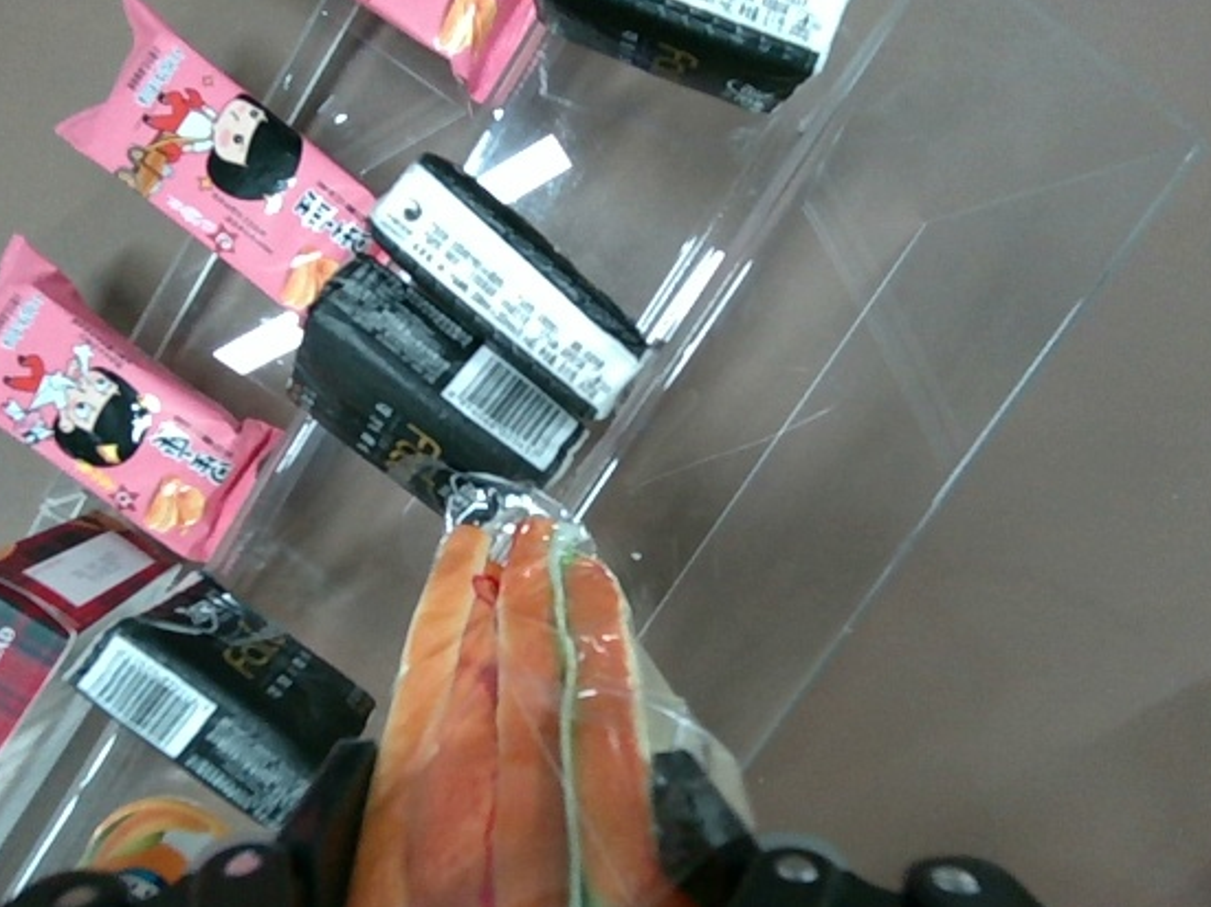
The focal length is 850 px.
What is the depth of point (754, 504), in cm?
36.0
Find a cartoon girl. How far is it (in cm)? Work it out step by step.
Position in the image: (251, 152)
Edges: (158, 100), (292, 175)
Apparent size = √((292 - 158)² + (175 - 100)²) = 154 px
Real size ≈ 4.8 cm
Depth = focal length · real size / apparent size = 850 · 4.8 / 154 = 26.5 cm
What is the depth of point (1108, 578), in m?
0.364
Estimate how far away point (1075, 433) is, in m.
0.355
